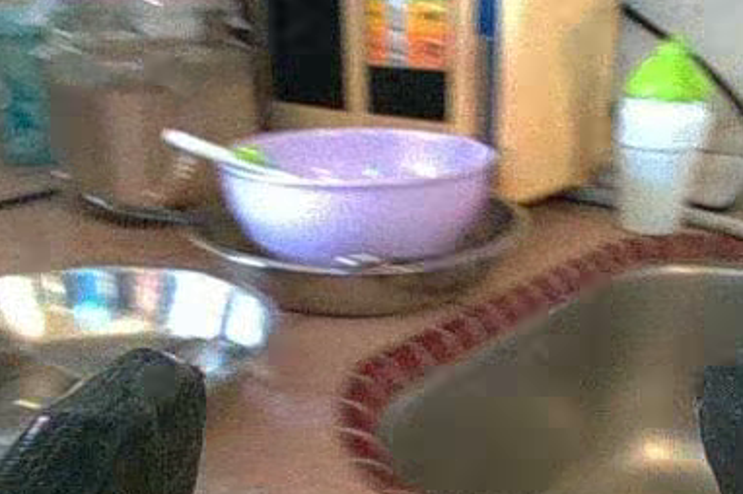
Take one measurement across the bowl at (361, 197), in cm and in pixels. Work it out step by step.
True size: about 12.7 cm
Edges: (224, 197), (487, 197)
Size in pixels = 487 - 224 = 263 px
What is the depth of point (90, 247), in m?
0.463
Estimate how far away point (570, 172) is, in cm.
50.5
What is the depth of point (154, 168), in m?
0.480
